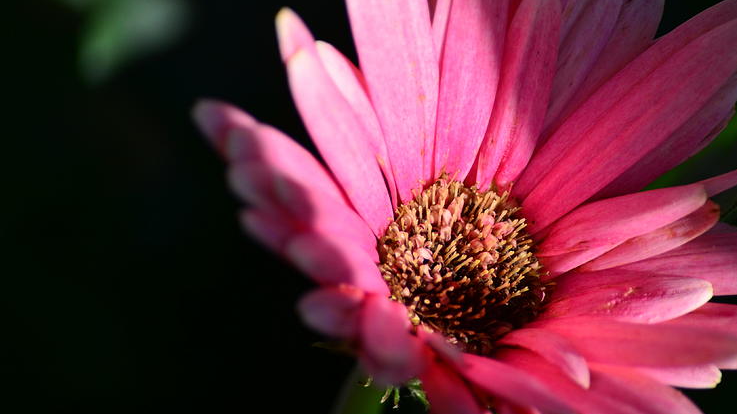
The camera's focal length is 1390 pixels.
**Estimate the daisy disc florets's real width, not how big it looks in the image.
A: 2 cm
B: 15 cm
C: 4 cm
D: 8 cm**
A

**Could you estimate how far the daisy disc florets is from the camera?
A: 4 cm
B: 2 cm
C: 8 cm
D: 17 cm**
D

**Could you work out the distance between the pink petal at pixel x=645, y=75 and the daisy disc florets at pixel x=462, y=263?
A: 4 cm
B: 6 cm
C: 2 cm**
A

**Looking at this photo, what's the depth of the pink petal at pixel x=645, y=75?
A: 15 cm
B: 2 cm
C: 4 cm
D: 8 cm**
A

